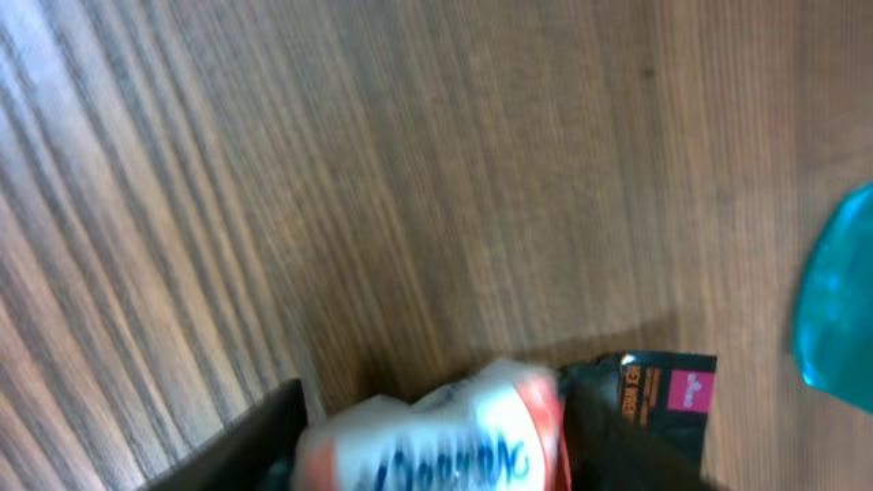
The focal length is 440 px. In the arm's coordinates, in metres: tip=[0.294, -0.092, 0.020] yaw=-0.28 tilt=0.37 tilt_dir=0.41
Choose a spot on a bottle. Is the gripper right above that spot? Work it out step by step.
Bottle: pixel (835, 299)
Going straight down, the gripper lands at: (432, 403)
Offset right in the picture ≈ 0.149 m
Offset up in the picture ≈ 0.003 m
Picture right, in the arm's axes = (cos(yaw), sin(yaw)) = (cos(-0.28), sin(-0.28)) = (0.961, -0.276)
Picture up, in the arm's axes = (-sin(yaw), cos(yaw)) = (0.276, 0.961)
Move = offset right × picture right + offset up × picture up = 0.149 × (0.961, -0.276) + 0.003 × (0.276, 0.961) = (0.144, -0.038) m
New position = tip + move = (0.294, -0.092) + (0.144, -0.038) = (0.438, -0.130) m
Distance to move = √(0.144² + (-0.038)²) = 0.149 m
Lined up (within 0.02 m)? 0.149 ≥ 0.02, so no
